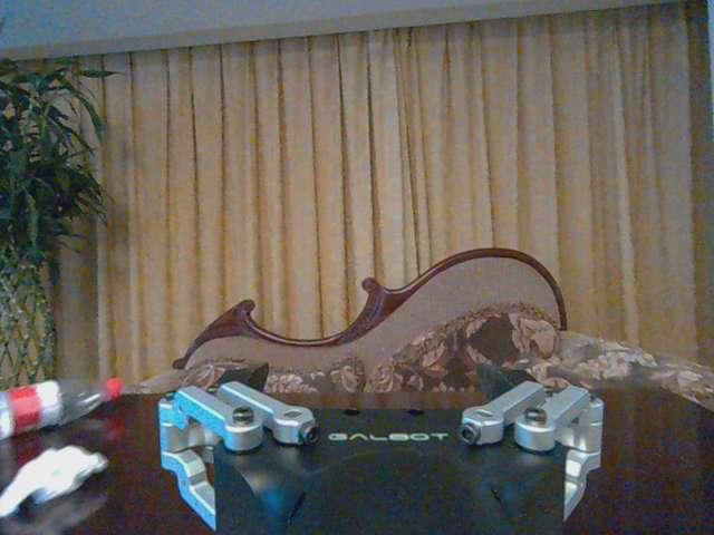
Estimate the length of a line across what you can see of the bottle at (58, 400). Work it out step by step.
Real span ≈ 6.1 cm
Edge pixels: (53, 380), (64, 422)
Span in the image = sqrt((64 - 53)^2 + (422 - 380)^2) = 43 px
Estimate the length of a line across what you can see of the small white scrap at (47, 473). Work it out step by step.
Real span ≈ 4.2 cm
Edge pixels: (41, 455), (56, 497)
Span in the image = sqrt((56 - 41)^2 + (497 - 455)^2) = 45 px
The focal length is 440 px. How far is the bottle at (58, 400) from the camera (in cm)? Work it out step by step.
Depth = focal length * real span / span in the image = 440 * 6.1 / 43 = 62.4 cm
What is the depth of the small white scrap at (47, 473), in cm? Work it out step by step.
Depth = focal length * real span / span in the image = 440 * 4.2 / 45 = 41.1 cm
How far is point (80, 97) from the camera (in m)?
2.13
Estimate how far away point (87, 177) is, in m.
2.05
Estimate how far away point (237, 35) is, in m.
2.38
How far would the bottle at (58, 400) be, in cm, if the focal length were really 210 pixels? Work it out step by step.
Depth = focal length * real span / span in the image = 210 * 6.1 / 43 = 29.8 cm
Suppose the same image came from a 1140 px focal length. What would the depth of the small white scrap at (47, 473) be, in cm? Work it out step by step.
Depth = focal length * real span / span in the image = 1140 * 4.2 / 45 = 106.4 cm
